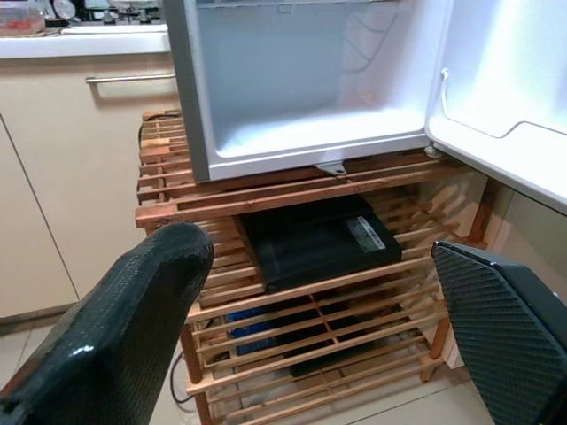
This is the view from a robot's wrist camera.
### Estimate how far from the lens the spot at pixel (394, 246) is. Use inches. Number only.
24.3

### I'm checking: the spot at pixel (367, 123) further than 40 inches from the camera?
Nope.

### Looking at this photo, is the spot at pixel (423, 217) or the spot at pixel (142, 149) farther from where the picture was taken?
spot at pixel (423, 217)

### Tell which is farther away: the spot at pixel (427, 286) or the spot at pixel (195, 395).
spot at pixel (427, 286)

